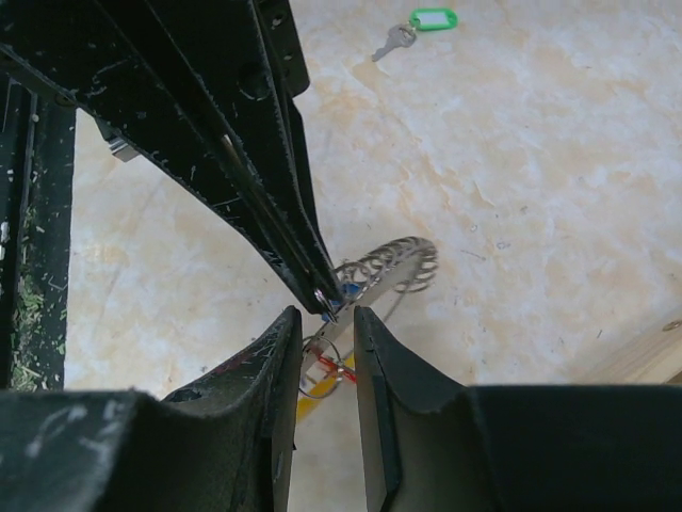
> From this vantage point, how far off is the spot at <482, 193>? Use millimetres. Tell me briefly.
Maybe 330 millimeters.
> The spot at <265, 488> is how far from the spot at <261, 76>? Use millimetres. Tell me briefly.
Roughly 90 millimeters in a straight line.
> Is the spot at <295, 218> at less than 50 millimeters from the camera?
No
> What's nearer the camera in this picture, the spot at <254, 161> or the spot at <265, 488>? Tell me briefly.
Should be the spot at <265, 488>.
> How far off is the spot at <117, 399> from whoever took this picture? Use millimetres. Answer in a sentence.
Its depth is about 33 millimeters.
> I'd like the distance from the camera to the spot at <261, 76>. Use millimetres. Tell me briefly.
Roughly 102 millimeters from the viewpoint.
> Please report the distance between the lens and the spot at <208, 378>. Use millimetres. Answer in a sentence.
It's 86 millimeters away.
